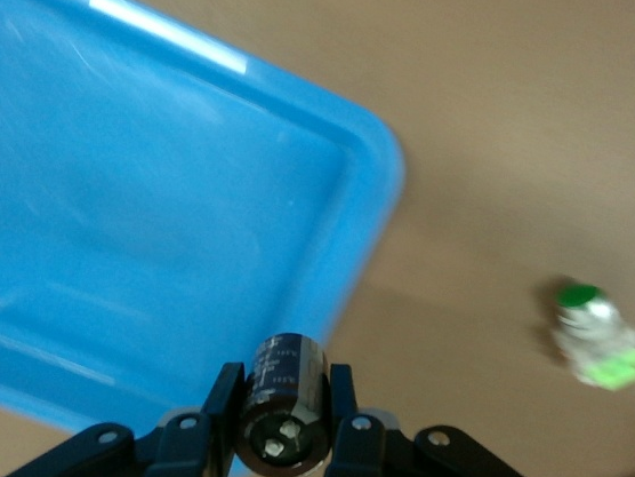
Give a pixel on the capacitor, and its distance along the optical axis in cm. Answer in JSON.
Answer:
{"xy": [282, 405], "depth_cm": 13.0}

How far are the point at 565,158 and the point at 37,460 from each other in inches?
11.46

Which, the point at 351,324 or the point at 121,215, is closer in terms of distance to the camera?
the point at 121,215

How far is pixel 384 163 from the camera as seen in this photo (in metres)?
0.25

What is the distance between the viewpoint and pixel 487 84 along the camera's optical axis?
257 mm

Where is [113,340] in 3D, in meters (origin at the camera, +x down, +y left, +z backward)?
(0.070, 0.140, -0.301)

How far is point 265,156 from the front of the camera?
26.7 cm

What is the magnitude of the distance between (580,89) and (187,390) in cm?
31.8

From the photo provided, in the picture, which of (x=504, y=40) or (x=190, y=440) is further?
(x=504, y=40)

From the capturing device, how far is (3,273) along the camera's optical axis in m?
0.29

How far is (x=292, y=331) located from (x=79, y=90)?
0.19 m

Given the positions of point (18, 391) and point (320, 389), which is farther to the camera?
point (18, 391)

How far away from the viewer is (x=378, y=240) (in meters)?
0.28

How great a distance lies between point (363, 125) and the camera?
9.32 inches

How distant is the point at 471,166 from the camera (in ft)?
0.89

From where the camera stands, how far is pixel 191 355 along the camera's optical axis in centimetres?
30.4

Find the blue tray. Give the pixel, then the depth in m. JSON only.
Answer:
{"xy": [117, 222], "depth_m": 0.278}

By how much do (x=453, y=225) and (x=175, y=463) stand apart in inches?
8.92

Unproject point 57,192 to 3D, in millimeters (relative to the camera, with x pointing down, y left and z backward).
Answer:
(-28, 162, -272)
